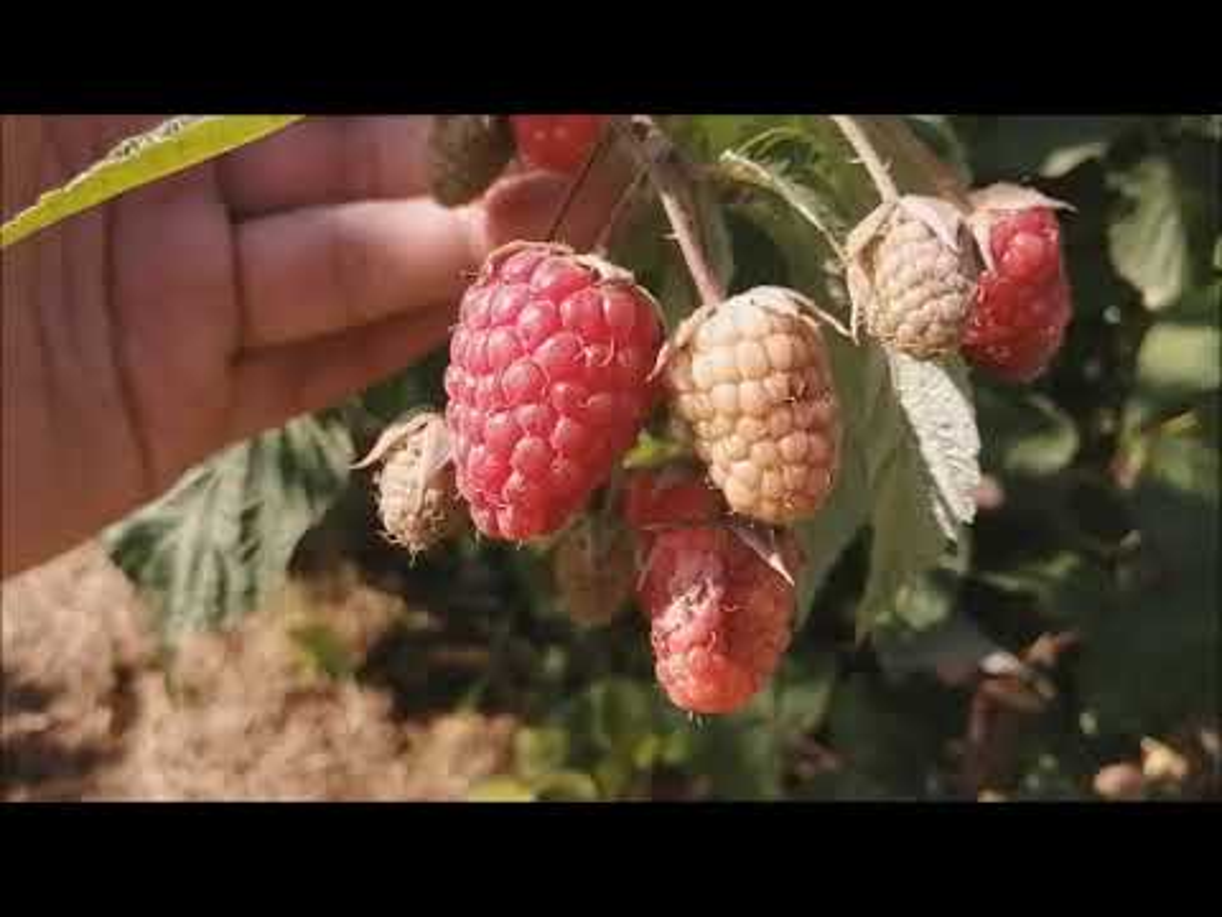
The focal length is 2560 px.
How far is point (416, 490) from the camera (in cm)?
30.1
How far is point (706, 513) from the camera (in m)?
0.300
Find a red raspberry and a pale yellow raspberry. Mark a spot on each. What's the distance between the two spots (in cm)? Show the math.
Red raspberry: at (546, 383), depth ≈ 28.1 cm
Pale yellow raspberry: at (759, 403), depth ≈ 27.6 cm
Gap in the image plane ≈ 2.3 cm
Depth gap = 28.1 - 27.6 = 0.5 cm
Total distance = √(gap in the image plane² + depth gap²) = √(2.3² + 0.5²) = 2.4 cm
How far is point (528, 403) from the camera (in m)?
0.280
